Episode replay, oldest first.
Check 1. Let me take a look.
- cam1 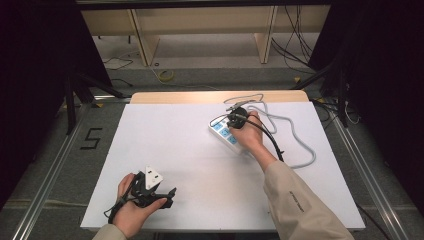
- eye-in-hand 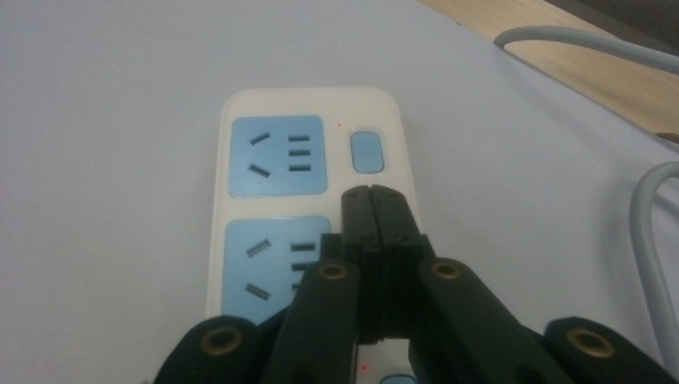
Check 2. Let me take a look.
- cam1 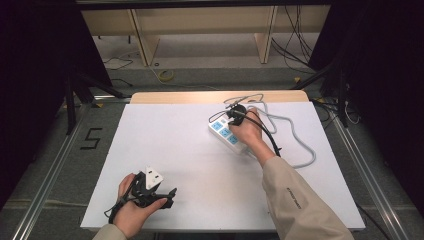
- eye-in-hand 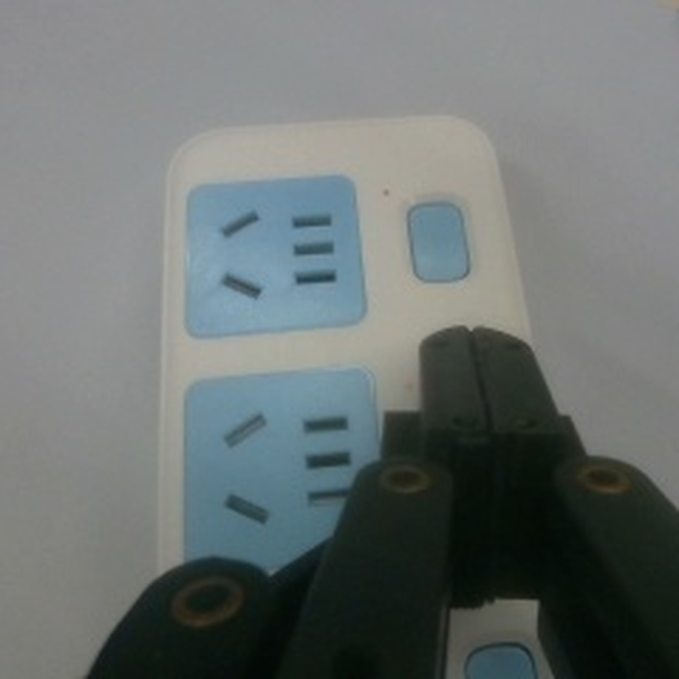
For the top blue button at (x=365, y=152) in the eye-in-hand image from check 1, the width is 0.5 in.
